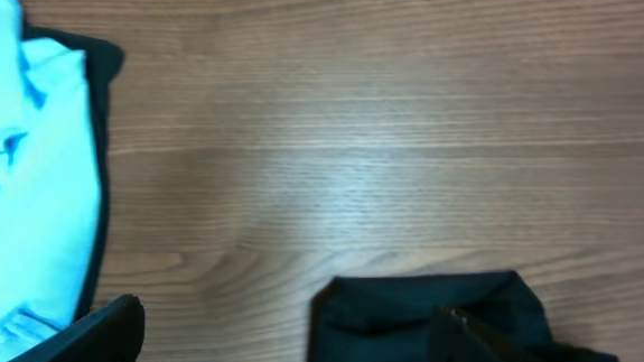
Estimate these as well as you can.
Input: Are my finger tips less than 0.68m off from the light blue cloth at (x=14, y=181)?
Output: yep
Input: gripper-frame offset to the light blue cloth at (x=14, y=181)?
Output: 21.5cm left, 4.8cm down and 18.5cm forward
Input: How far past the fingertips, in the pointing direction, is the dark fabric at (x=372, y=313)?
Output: around 16.2cm
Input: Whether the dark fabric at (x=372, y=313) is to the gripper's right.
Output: yep
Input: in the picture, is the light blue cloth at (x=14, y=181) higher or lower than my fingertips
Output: higher
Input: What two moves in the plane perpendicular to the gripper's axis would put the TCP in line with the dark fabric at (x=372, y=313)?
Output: 7.3cm right and 16.3cm down
